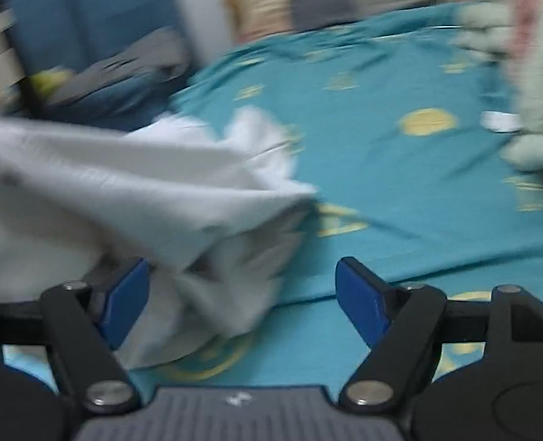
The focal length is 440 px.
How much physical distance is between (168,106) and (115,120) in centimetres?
15.6

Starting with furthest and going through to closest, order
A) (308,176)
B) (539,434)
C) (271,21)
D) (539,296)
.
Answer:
1. (271,21)
2. (308,176)
3. (539,296)
4. (539,434)

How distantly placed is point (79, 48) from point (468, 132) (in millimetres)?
1383

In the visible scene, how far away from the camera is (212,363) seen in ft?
1.054

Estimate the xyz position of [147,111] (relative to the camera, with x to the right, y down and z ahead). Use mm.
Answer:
(-336, -290, 1142)

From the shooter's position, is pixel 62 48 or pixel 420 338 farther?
pixel 62 48

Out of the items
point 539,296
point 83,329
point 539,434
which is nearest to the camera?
point 539,434

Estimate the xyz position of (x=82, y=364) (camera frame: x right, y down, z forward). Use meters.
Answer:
(-0.030, 0.024, 0.065)

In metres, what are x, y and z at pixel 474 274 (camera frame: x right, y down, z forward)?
(0.158, 0.046, 0.321)

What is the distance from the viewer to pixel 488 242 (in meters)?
0.337

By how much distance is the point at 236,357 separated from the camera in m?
0.320

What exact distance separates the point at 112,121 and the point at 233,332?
100.4 cm

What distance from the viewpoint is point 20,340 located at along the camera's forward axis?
0.270ft

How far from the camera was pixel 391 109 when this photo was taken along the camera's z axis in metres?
0.569

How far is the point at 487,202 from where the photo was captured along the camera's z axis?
387mm

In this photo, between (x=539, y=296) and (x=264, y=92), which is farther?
(x=264, y=92)

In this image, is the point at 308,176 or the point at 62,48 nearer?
the point at 308,176

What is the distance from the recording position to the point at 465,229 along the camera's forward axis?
36.5cm

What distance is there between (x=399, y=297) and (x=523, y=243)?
0.288 meters

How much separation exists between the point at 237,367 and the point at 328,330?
7.1 cm

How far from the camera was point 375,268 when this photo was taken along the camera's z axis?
34.5 cm

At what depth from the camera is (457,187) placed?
0.413m
